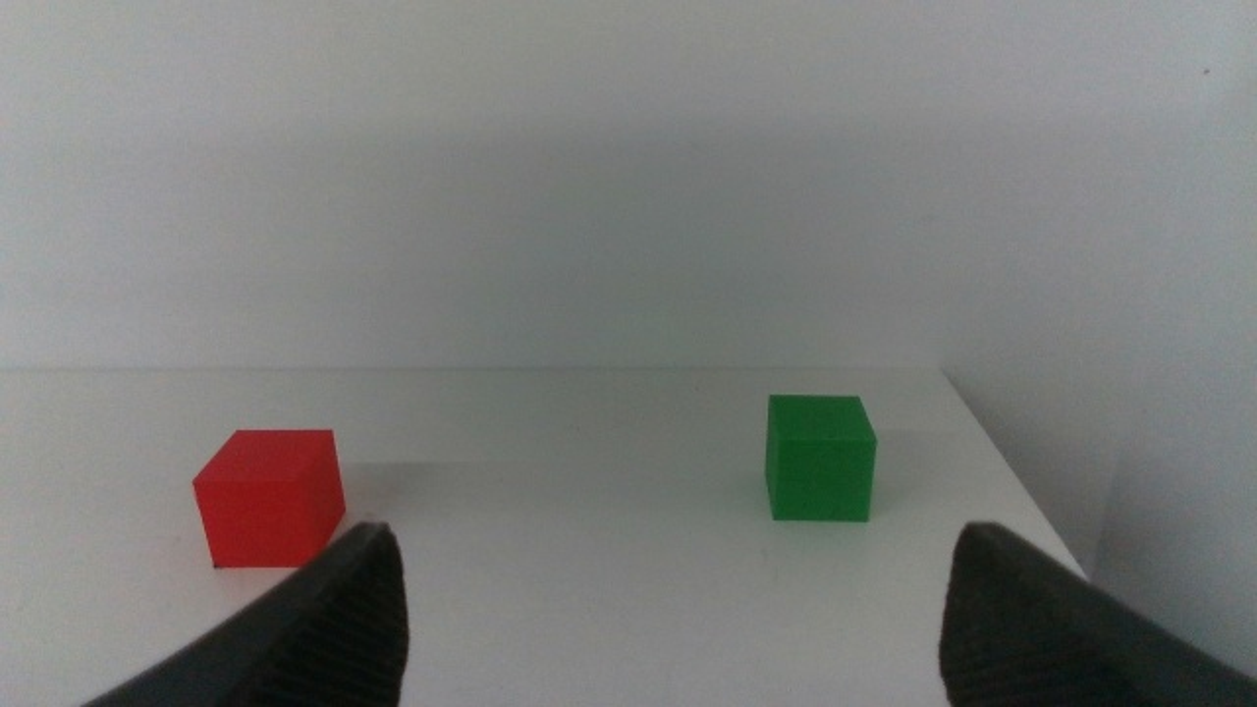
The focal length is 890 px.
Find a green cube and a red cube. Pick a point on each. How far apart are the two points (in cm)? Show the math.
Green cube: pixel (821, 442), depth ≈ 45.2 cm
Red cube: pixel (268, 489), depth ≈ 42.9 cm
Gap across the image ≈ 27.2 cm
Depth gap = 45.2 − 42.9 = 2.3 cm
Total distance = √(gap across the image² + depth gap²) = √(27.2² + 2.3²) = 27.3 cm
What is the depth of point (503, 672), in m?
0.36
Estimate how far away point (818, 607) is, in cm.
40.3
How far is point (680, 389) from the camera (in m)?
0.60
